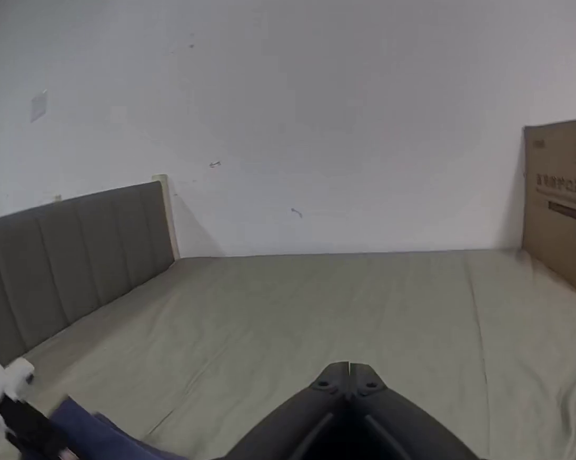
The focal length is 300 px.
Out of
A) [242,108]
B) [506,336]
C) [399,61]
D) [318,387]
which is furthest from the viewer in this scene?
[242,108]

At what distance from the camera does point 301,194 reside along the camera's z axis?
1.161 metres

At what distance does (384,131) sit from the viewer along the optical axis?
102.1 centimetres

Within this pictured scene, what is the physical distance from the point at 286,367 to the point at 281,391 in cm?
6.7

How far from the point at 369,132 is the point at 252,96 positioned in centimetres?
48.3

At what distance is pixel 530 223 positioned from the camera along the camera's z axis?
87.6cm

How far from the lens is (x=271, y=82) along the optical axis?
109.5 cm

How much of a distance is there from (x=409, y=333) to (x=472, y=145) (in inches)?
31.16

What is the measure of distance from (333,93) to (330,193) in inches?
15.15

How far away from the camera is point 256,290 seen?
871mm

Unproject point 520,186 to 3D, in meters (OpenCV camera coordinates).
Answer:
(0.887, -0.183, 0.910)

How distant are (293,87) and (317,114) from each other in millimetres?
148

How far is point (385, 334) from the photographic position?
0.564 meters

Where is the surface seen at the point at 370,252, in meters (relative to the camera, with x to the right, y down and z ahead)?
(0.317, 0.085, 1.115)

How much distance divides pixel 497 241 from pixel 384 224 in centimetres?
47.4

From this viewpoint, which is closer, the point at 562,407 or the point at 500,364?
the point at 562,407

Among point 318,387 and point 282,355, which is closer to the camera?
point 318,387

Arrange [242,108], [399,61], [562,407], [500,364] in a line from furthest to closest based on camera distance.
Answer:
[242,108] → [399,61] → [500,364] → [562,407]

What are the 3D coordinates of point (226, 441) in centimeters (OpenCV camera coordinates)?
(-10.0, 29.0, 34.8)

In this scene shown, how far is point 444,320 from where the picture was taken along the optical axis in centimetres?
57.1

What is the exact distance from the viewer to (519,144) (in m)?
0.878

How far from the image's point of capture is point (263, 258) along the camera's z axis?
46.84 inches

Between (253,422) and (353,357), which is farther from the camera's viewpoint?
(353,357)
